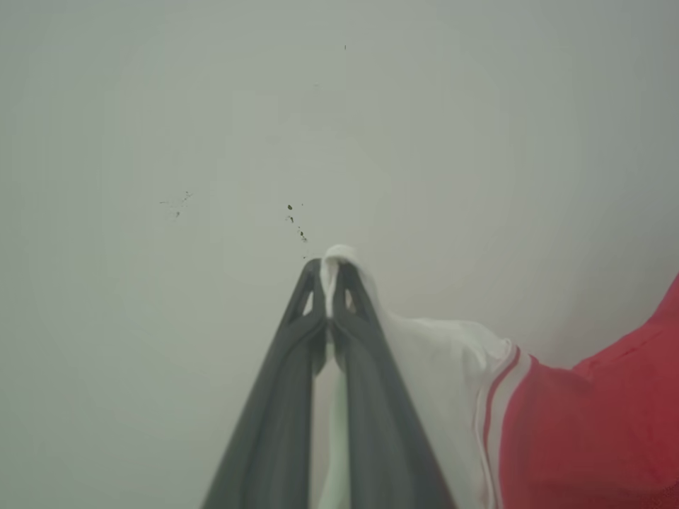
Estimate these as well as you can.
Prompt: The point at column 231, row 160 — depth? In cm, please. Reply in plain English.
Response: The point at column 231, row 160 appears at a camera distance of 40.1 centimeters.

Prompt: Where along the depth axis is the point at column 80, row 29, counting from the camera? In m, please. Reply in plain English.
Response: In this image, the depth of the point at column 80, row 29 is roughly 0.371 meters.

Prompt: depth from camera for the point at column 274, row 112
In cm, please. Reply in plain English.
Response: The range from the camera to the point at column 274, row 112 is 40.2 centimeters.

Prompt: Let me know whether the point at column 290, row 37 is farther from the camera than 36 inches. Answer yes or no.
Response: no

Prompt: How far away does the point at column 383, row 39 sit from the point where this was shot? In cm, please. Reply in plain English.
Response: Relative to the camera, the point at column 383, row 39 sits at a depth of 41.1 centimeters.

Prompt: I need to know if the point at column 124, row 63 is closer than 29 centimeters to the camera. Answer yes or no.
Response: no

